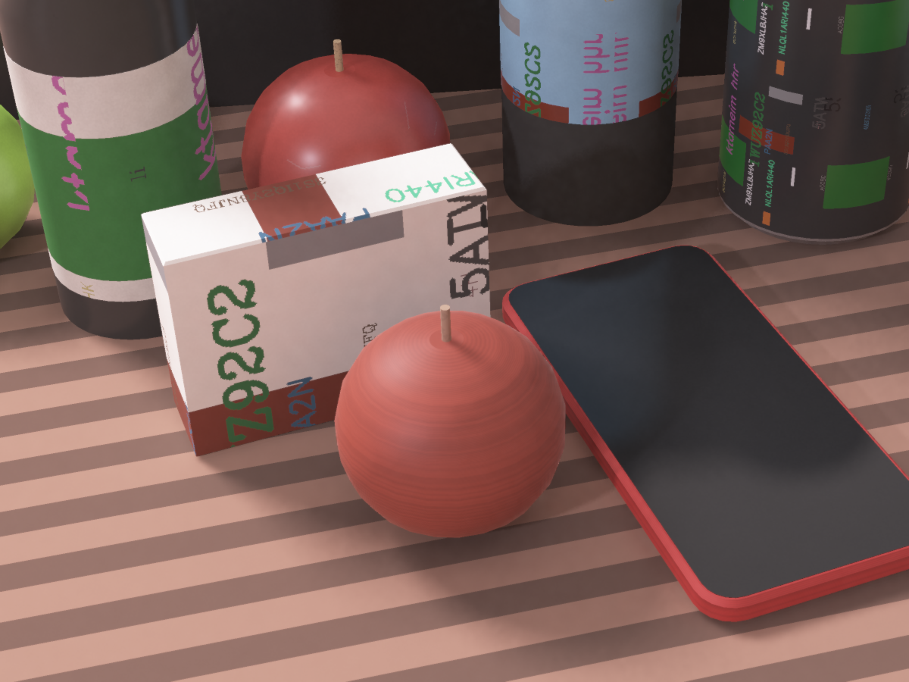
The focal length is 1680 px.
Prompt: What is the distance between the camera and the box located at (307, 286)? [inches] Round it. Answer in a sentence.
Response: I'd say 18 inches.

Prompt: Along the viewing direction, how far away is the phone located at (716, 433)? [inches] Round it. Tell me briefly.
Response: Close to 19 inches.

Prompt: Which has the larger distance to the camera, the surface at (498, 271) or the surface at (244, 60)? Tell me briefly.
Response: Farther: the surface at (244, 60)

